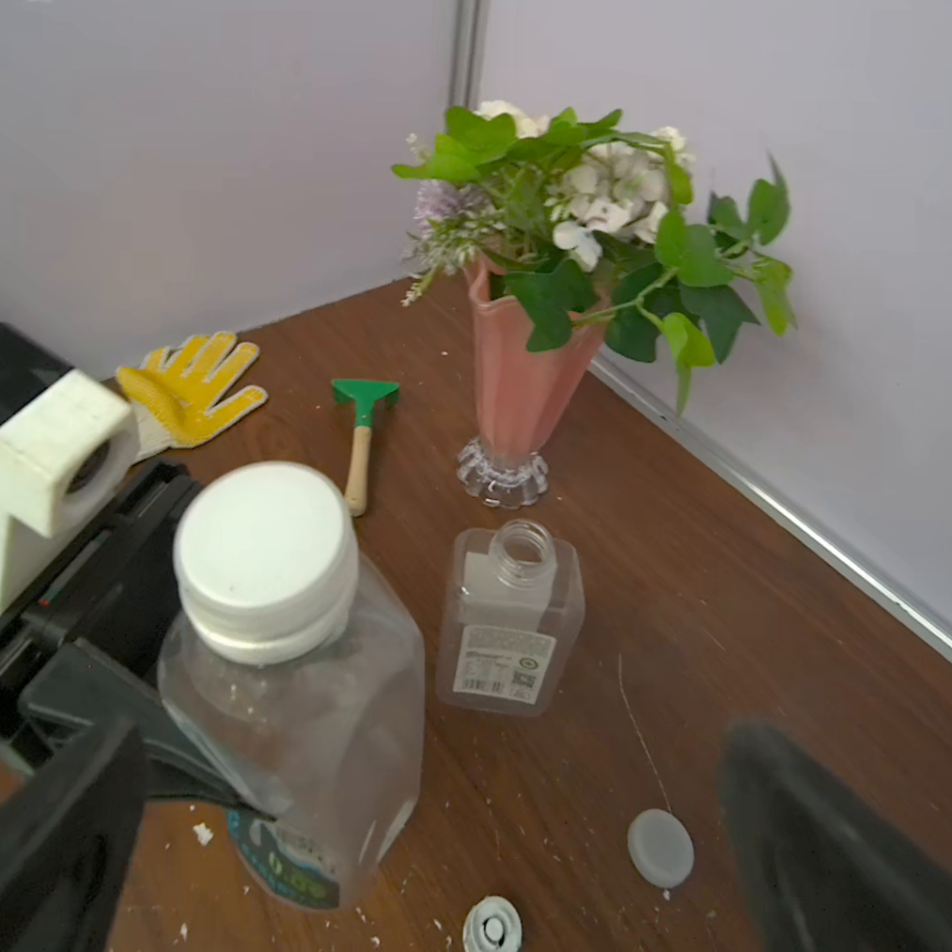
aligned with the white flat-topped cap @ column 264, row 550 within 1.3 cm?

no

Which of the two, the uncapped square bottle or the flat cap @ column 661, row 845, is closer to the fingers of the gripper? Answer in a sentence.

Between the uncapped square bottle and the flat cap @ column 661, row 845, the end effector is closest to the uncapped square bottle.

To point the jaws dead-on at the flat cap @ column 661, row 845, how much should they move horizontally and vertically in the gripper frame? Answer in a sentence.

Move the gripper 17.0 cm to the right and 35.2 cm down.

